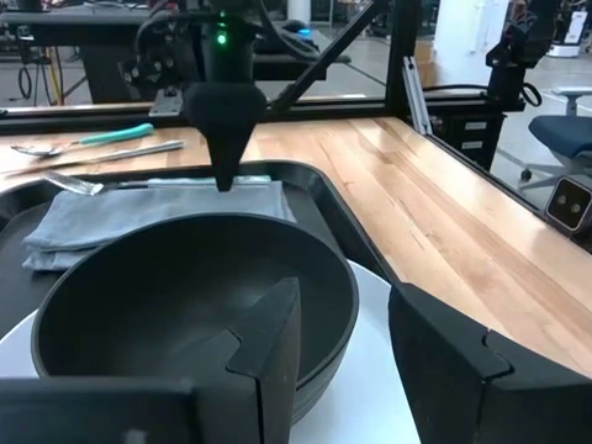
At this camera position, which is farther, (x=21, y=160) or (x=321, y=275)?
(x=21, y=160)

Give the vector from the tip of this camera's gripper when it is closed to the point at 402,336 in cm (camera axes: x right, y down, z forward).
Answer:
(1.1, 0.6, -1.8)

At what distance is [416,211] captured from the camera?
43.7 centimetres

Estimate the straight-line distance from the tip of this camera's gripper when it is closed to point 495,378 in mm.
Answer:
55

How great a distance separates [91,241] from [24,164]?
0.270m

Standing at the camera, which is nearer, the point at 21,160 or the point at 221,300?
the point at 221,300

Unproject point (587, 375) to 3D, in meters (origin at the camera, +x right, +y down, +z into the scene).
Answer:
(0.191, 0.101, 0.252)

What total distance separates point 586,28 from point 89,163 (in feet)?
17.272

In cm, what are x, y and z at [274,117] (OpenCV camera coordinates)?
(-3.7, -18.1, 69.9)

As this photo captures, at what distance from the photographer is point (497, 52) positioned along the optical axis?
0.734 m

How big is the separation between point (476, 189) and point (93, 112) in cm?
62.2

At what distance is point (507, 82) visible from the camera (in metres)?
0.737

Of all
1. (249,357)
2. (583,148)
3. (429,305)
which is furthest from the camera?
(583,148)

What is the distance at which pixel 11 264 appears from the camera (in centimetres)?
36.7

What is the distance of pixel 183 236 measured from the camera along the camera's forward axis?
268 mm

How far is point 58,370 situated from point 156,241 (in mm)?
97

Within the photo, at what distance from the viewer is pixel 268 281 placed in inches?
10.76

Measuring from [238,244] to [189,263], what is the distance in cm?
3.6

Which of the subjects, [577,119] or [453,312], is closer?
[453,312]

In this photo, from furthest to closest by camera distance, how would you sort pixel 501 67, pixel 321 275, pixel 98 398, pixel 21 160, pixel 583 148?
1. pixel 583 148
2. pixel 501 67
3. pixel 21 160
4. pixel 321 275
5. pixel 98 398

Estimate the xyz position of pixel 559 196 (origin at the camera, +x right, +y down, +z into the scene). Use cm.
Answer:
(27.1, -2.6, 39.9)

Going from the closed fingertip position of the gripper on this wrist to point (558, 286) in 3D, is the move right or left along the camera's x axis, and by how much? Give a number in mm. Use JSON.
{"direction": "right", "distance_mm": 207}

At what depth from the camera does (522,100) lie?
76.4cm

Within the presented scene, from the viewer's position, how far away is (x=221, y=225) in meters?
0.270

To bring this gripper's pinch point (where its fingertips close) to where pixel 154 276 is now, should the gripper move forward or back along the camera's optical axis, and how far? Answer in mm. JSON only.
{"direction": "forward", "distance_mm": 157}

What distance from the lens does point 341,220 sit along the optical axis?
0.410m

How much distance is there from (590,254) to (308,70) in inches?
19.73
